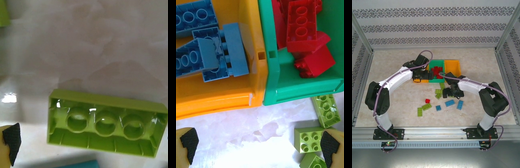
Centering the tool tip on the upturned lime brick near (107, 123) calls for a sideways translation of 0.008 meters to the right.
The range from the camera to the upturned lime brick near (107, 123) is 0.094 meters.
